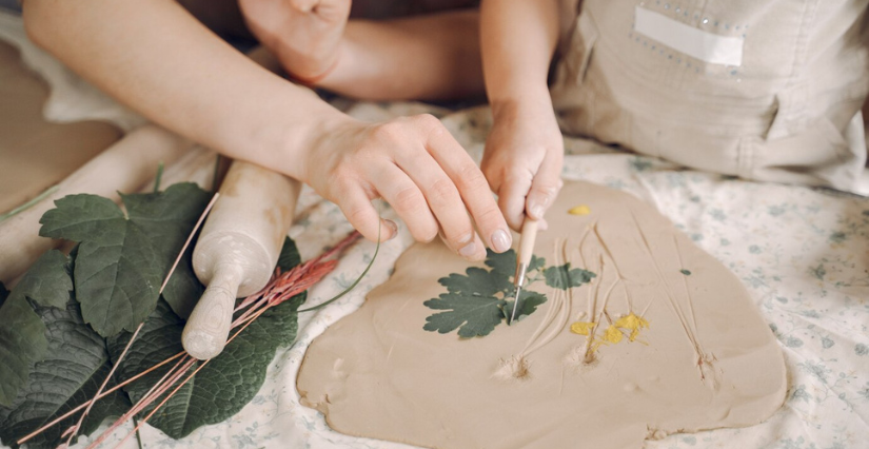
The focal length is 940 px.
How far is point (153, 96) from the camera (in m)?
0.826
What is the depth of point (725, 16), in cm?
77.3
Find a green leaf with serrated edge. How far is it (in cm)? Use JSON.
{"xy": [214, 377], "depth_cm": 69.4}
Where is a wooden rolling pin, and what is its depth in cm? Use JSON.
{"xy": [238, 251], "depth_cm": 72.0}
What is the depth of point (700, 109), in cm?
83.0
